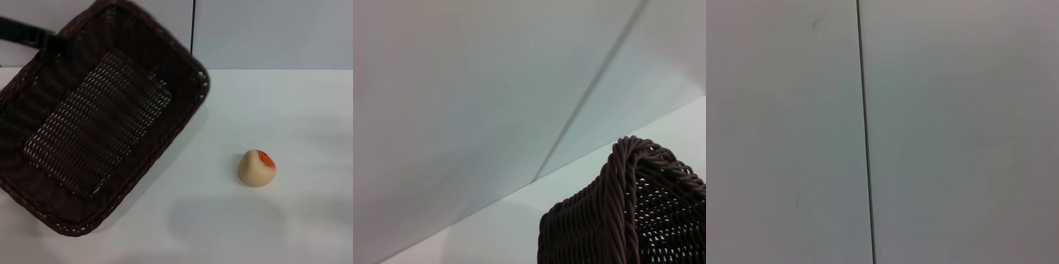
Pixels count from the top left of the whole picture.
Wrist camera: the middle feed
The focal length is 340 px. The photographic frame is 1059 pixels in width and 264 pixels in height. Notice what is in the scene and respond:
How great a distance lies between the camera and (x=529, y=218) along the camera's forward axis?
43.4 cm

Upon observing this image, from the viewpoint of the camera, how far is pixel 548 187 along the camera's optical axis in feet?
1.574

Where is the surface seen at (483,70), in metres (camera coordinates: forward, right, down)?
(0.238, -0.030, -0.045)

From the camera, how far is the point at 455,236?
38.9cm

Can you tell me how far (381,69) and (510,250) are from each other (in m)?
0.278

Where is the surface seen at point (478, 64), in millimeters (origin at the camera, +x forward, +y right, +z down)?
(230, -32, -48)

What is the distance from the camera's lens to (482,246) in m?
0.388

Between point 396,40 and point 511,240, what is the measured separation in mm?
292

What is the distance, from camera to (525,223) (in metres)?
0.427

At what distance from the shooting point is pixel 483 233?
40.1 centimetres

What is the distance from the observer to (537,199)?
457 mm

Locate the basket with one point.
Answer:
(640, 215)

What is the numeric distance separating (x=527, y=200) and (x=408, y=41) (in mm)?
309

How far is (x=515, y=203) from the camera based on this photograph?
443 mm

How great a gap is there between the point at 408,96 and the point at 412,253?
0.712ft
